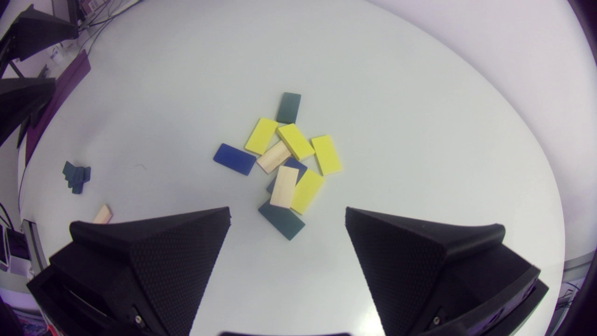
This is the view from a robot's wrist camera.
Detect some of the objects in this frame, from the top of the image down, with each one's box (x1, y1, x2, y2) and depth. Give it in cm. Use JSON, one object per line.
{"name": "dark green block", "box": [276, 92, 301, 124], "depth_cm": 23.7}
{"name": "yellow block", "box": [245, 118, 278, 155], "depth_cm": 22.2}
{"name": "yellow block", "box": [277, 124, 315, 161], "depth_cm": 21.8}
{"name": "yellow block", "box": [311, 135, 342, 176], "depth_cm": 21.6}
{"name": "natural wooden block", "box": [257, 140, 292, 174], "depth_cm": 21.7}
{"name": "blue block", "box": [213, 143, 257, 175], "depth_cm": 21.4}
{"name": "blue block", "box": [266, 156, 307, 193], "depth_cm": 21.4}
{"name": "natural wooden block", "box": [270, 166, 299, 209], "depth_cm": 19.7}
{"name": "yellow block", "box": [291, 169, 324, 214], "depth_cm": 20.3}
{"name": "blue block", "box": [258, 199, 305, 240], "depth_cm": 19.1}

